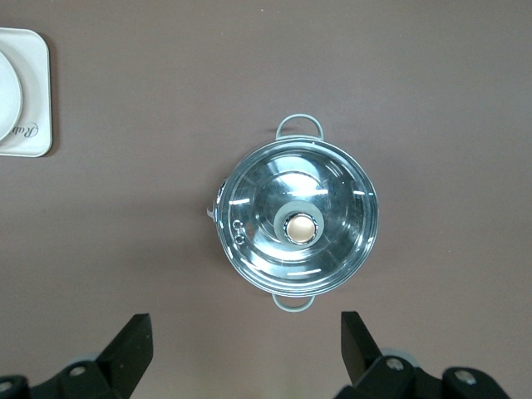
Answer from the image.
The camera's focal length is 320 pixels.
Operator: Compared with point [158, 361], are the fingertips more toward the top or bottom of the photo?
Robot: top
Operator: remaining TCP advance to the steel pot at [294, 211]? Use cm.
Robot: about 27.7 cm
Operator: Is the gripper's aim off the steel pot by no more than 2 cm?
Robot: no
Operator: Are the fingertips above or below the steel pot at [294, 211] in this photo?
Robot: below
